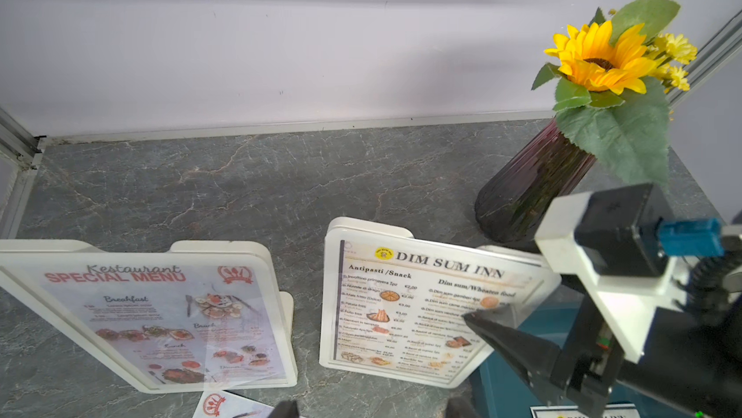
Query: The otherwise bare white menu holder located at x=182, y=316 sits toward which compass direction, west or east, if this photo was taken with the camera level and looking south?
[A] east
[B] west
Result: [A]
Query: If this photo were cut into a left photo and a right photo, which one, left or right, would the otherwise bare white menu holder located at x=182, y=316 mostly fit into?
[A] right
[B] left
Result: [B]
